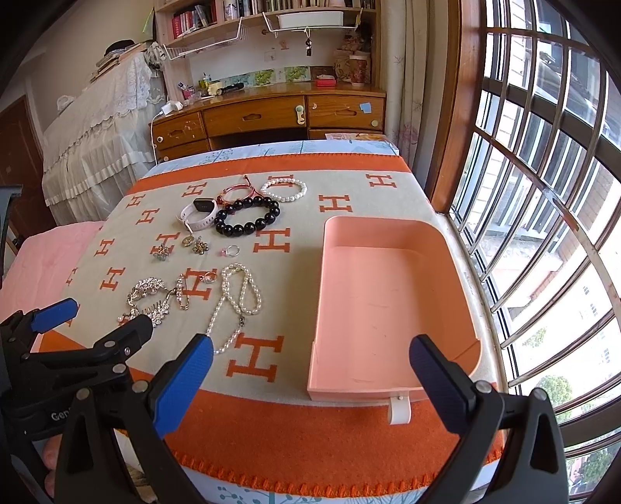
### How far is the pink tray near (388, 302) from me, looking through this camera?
22.5 cm

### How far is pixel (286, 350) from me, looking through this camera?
20.3 cm

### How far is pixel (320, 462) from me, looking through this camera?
13.7 cm

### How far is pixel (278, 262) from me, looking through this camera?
27.1 cm

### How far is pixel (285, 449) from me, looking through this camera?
14.6 cm

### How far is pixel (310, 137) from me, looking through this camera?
95.5 cm

